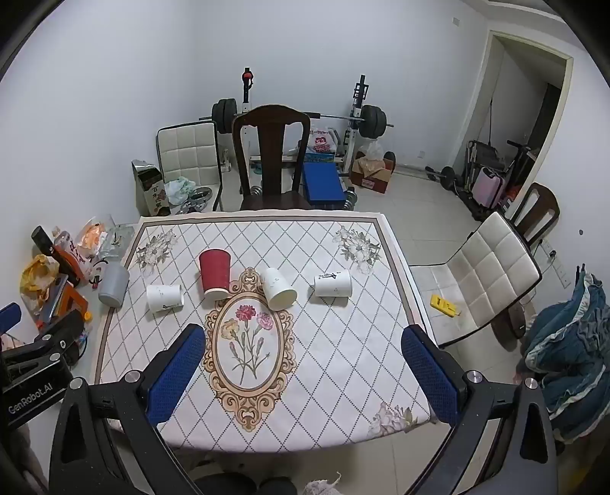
In the picture, would the grey cylinder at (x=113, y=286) be moved right or left to get to the white cup at (x=280, y=296)? right
Is a gripper opening of 0.12 metres too small to fit around the white cup at (x=280, y=296)? no
Which way must the grey cylinder move to reach the red paper cup at (x=214, y=262), left or right? right
